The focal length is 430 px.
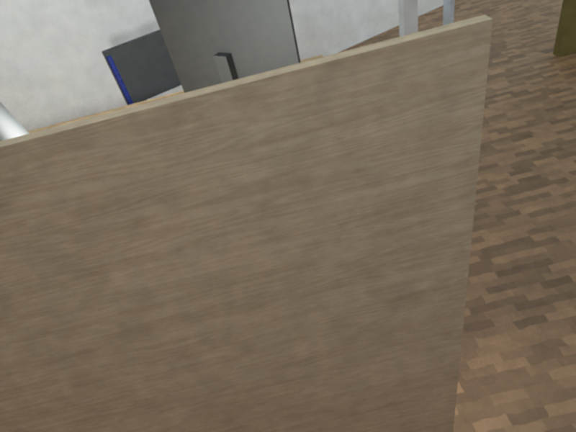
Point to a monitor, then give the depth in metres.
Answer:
[226,38], 1.286 metres

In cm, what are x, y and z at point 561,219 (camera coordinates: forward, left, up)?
(187.6, -119.4, -1.4)

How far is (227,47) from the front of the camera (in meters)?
1.31

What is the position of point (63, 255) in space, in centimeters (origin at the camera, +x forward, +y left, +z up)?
(66.8, 34.9, -6.2)

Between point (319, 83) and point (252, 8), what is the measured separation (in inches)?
28.92

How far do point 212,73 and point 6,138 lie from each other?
67.2cm

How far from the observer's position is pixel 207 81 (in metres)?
1.47

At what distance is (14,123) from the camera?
3.185 ft

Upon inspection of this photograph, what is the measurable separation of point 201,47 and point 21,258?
3.113 ft

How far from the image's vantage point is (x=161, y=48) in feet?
7.91

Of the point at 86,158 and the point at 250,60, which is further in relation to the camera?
the point at 250,60

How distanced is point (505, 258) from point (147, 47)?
209.1cm

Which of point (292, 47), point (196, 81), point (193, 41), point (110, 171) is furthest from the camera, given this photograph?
point (196, 81)

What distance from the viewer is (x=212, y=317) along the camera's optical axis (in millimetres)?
809

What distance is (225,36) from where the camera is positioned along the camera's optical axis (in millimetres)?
1284

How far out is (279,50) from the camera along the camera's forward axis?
1195 mm

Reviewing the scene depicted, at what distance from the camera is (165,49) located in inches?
95.42

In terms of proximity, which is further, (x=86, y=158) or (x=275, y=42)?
(x=275, y=42)
